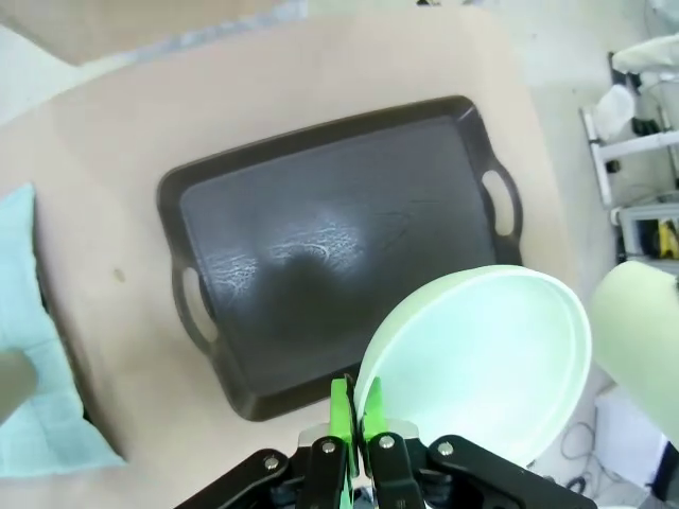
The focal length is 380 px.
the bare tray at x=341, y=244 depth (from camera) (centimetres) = 43.6
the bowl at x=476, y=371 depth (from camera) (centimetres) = 16.5
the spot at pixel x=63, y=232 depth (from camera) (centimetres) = 34.2
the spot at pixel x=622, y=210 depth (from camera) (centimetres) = 146.9
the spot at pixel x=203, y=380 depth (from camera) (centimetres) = 40.6
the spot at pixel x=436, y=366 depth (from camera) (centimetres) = 16.1
